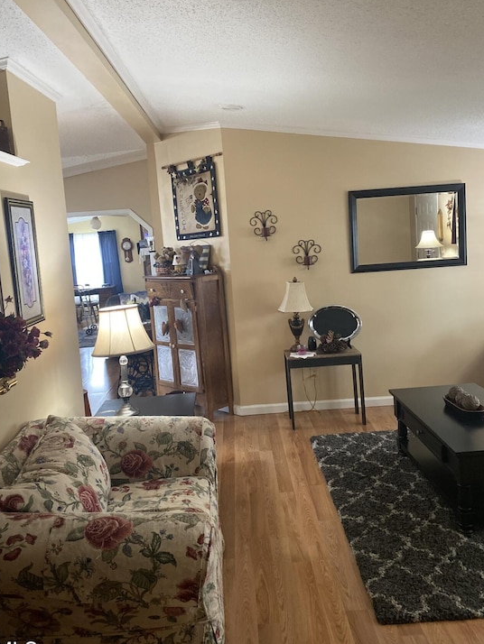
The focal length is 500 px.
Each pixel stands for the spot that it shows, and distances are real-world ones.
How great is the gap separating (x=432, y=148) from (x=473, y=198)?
0.59 meters

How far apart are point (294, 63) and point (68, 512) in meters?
2.38

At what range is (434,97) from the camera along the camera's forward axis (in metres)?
3.10

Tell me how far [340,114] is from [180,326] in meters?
2.17

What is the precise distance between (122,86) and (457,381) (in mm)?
3827

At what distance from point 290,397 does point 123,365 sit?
1.80m

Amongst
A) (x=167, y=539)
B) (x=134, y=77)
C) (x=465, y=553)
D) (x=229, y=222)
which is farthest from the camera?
(x=229, y=222)

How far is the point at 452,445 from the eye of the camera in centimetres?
261

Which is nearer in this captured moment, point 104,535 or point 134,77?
point 104,535

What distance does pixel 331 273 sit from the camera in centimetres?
452

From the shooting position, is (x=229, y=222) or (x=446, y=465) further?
(x=229, y=222)

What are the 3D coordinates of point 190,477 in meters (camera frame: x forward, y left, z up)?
(2.48, 0.25, -0.76)

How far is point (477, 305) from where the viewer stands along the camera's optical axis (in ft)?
15.1

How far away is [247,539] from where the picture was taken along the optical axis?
272 centimetres

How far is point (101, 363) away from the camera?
300 inches

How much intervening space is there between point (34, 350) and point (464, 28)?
2231 mm

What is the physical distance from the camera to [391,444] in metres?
3.77

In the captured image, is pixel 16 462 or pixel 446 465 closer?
pixel 16 462

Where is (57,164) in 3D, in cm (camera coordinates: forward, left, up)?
(308, 116, 99)

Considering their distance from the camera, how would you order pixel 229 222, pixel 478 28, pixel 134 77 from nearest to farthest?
pixel 478 28, pixel 134 77, pixel 229 222

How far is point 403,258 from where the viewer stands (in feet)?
14.8

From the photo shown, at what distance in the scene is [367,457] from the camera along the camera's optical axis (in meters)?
3.56

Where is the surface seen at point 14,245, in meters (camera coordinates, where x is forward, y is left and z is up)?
(2.41, 1.11, 0.37)
